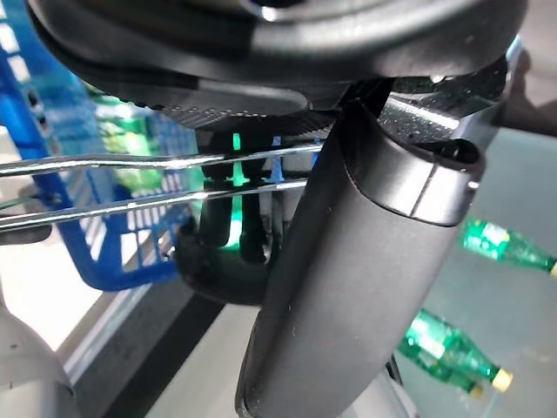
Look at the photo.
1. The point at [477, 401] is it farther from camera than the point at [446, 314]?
No
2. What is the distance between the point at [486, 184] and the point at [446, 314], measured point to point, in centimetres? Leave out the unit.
36.7
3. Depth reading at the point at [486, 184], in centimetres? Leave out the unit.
76.8
